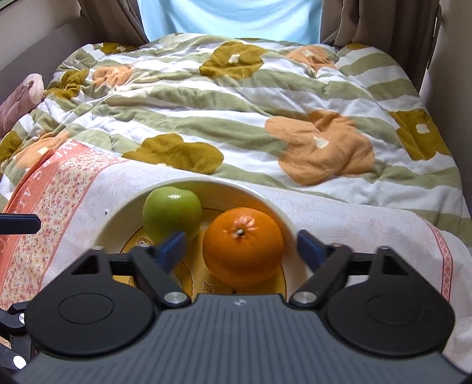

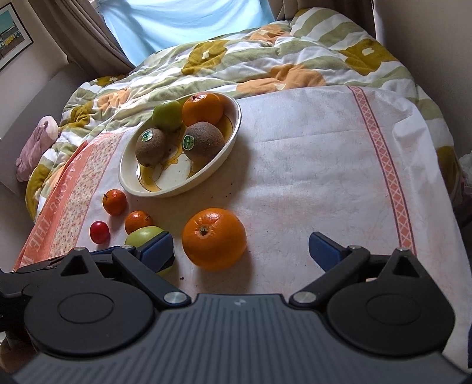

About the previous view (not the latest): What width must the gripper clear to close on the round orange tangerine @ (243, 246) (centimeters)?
6 cm.
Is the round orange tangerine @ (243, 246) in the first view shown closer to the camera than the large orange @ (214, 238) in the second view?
Yes.
